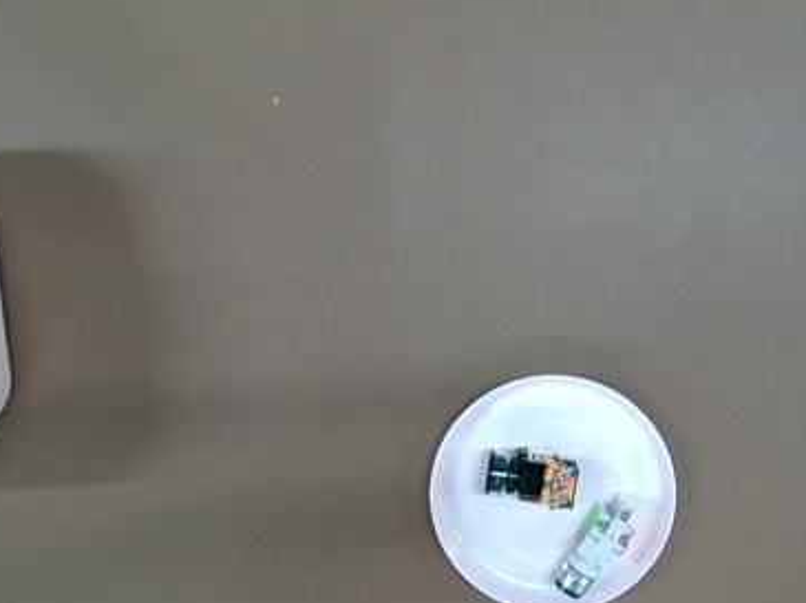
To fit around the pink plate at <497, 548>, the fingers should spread 7 inches.
